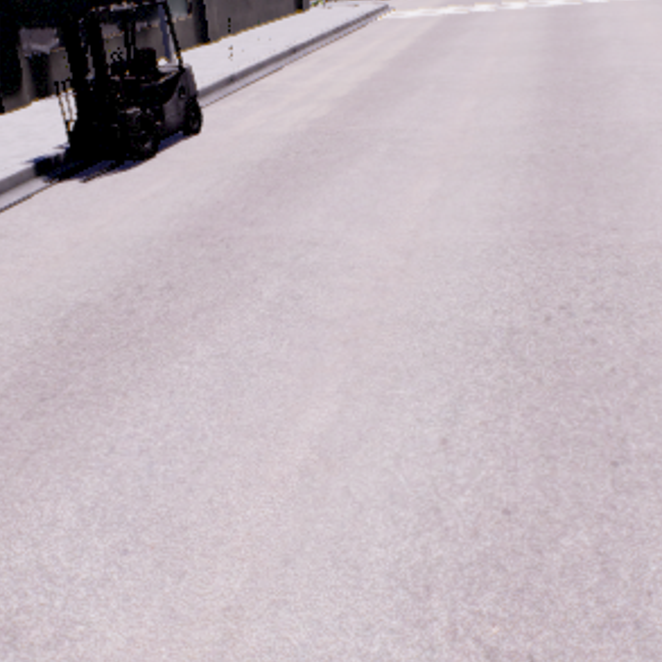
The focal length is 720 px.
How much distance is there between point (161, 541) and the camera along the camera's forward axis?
3.73m

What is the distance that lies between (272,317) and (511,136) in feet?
20.7

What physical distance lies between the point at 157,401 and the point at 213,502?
4.00 ft

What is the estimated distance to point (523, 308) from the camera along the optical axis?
5.85m

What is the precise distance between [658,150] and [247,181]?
5296mm

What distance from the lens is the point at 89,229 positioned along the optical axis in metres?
8.45

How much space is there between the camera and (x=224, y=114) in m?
14.3

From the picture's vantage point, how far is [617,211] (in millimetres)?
7664

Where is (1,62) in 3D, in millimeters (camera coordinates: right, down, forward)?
(-7009, -5675, 14795)

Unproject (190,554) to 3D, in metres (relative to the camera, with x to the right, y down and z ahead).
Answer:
(-0.73, 1.14, 3.63)

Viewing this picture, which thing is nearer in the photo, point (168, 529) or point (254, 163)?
point (168, 529)

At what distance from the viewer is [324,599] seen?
132 inches

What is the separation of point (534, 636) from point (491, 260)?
13.6ft

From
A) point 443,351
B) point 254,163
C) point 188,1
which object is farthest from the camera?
point 188,1

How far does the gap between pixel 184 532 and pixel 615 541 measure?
7.06ft

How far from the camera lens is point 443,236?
24.3ft

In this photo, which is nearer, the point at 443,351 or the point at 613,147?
the point at 443,351

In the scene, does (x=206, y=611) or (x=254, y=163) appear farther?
(x=254, y=163)

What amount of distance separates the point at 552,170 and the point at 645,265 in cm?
304

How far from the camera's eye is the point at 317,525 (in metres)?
3.78

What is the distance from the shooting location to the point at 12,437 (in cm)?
466

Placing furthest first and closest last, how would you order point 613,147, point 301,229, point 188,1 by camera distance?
point 188,1 → point 613,147 → point 301,229

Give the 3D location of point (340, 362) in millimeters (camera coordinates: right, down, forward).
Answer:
(43, 231, 5268)
